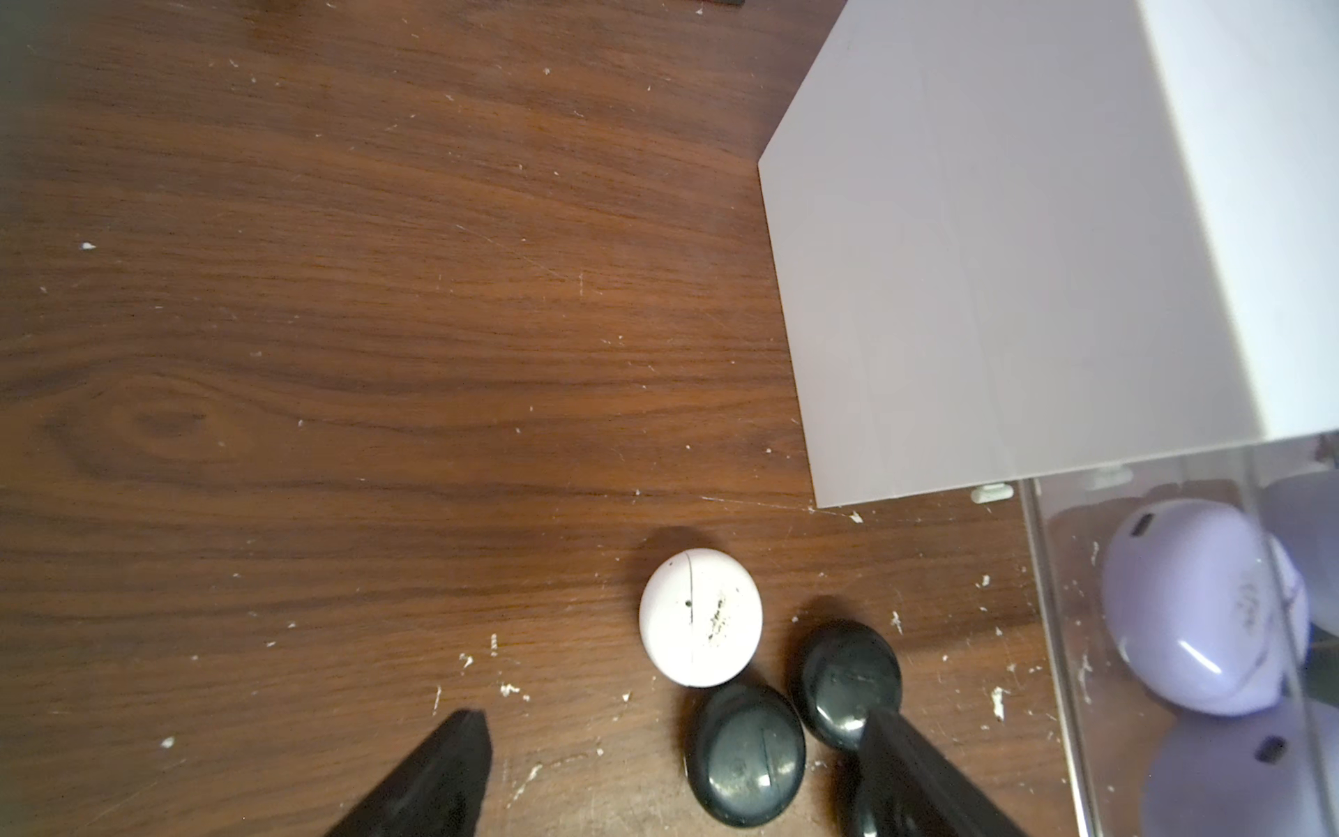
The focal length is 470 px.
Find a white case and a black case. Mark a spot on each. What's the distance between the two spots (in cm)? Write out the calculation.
White case: at (702, 626), depth ~ 17.7 cm
Black case: at (747, 755), depth ~ 17.3 cm
Difference in the image plane ~ 4.6 cm
Depth difference = 17.7 - 17.3 = 0.4 cm
Total distance = sqrt(difference in the image plane**2 + depth difference**2) = sqrt(4.6**2 + 0.4**2) = 4.6 cm
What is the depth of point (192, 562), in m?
0.16
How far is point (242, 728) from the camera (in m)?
0.15
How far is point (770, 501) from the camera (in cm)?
21.5
